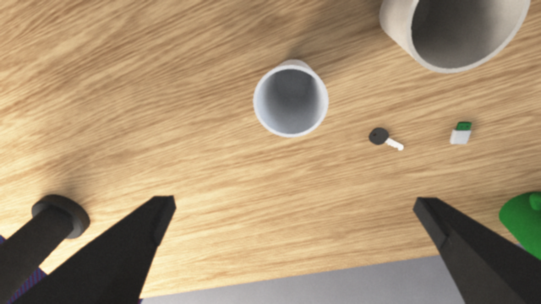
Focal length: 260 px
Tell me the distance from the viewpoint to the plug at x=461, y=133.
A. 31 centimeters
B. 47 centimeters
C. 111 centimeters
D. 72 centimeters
A
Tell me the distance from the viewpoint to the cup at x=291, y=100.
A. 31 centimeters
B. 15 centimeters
A
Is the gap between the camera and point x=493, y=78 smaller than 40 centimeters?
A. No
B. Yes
B
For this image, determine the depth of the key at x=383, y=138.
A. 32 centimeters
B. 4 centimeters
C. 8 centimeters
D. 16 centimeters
A
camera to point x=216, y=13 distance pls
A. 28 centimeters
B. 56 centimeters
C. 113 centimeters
A
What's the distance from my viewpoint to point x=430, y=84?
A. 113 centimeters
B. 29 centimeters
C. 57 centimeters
B
